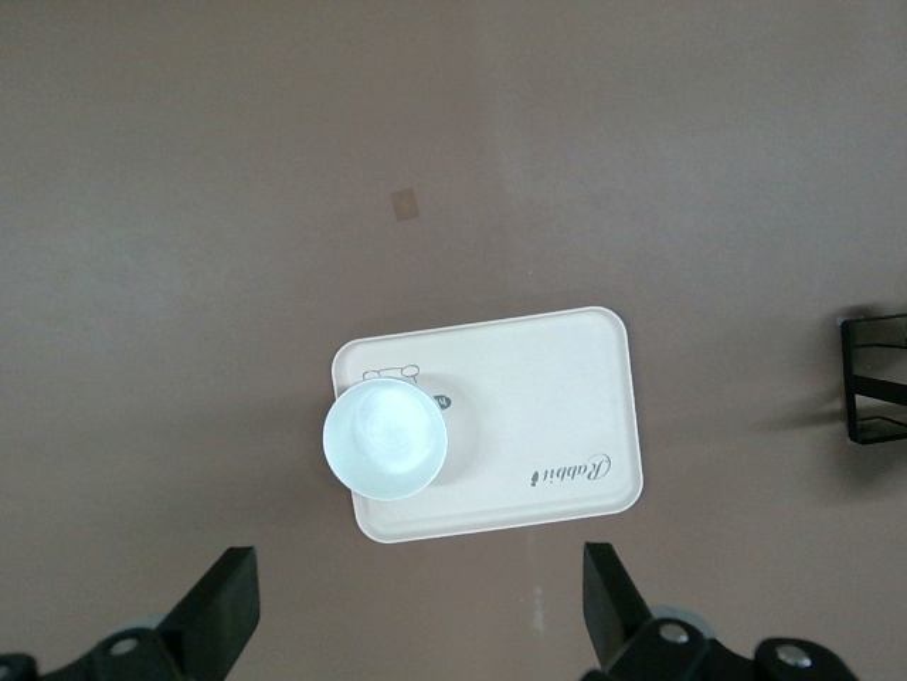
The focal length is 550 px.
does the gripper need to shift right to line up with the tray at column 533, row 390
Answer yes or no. Yes.
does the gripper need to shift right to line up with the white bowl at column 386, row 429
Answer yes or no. No.
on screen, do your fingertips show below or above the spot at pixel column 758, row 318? Below.
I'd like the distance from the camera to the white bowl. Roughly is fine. 56cm.
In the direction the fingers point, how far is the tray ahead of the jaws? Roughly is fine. 41cm.
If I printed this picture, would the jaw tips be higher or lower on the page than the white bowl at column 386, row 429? Lower.
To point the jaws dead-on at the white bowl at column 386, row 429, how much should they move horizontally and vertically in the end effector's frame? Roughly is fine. 6cm to the left; 6cm down.
